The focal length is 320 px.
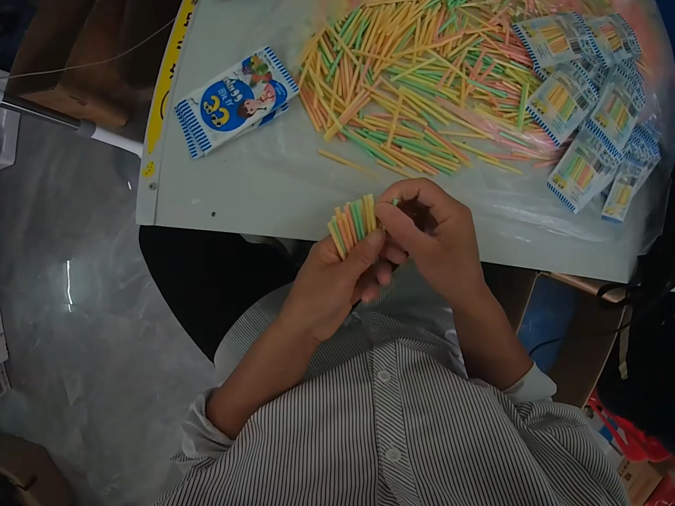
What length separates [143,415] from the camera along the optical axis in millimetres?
1007

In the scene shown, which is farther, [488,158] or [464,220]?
[488,158]

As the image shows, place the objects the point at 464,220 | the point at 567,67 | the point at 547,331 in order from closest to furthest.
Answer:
the point at 464,220
the point at 567,67
the point at 547,331

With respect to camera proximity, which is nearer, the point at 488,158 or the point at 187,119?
the point at 187,119

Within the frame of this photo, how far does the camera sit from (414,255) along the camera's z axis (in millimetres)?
228

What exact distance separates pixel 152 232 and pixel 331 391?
37.3cm

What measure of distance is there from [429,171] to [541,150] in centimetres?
15.6

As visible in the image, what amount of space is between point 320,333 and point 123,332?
41.86 inches

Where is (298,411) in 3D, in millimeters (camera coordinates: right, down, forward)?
(-31, 133, 239)

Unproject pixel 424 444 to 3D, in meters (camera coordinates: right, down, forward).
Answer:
(0.071, 0.151, 0.209)

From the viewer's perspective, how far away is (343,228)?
0.242m

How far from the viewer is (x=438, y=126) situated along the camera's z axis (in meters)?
0.288

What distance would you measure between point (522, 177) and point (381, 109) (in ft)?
0.574

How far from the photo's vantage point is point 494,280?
0.414m

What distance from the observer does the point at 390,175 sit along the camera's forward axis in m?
0.294

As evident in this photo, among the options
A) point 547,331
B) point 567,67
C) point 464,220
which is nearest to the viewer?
point 464,220

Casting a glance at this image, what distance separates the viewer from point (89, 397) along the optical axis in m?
0.961

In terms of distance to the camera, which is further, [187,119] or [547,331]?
[547,331]

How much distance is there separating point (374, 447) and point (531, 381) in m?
0.183

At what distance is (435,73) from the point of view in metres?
0.279

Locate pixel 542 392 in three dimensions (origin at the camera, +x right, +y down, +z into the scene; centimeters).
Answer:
(22.6, 14.9, 26.5)

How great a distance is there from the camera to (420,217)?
10.32 inches

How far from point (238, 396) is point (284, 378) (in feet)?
0.162
